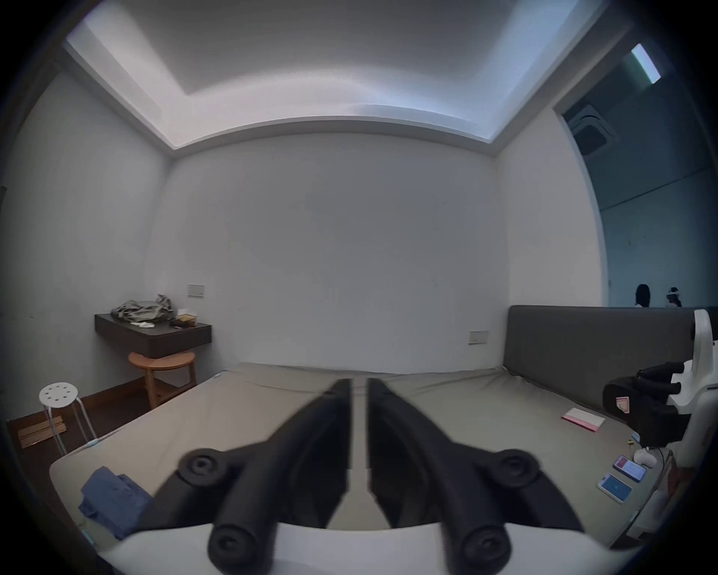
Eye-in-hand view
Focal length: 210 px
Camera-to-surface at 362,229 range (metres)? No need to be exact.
1.4

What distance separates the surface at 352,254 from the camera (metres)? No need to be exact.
1.4

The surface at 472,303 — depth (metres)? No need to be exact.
1.4

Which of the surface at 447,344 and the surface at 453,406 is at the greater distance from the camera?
surface at 447,344

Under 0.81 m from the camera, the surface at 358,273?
No

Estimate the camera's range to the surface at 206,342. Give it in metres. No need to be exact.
1.3

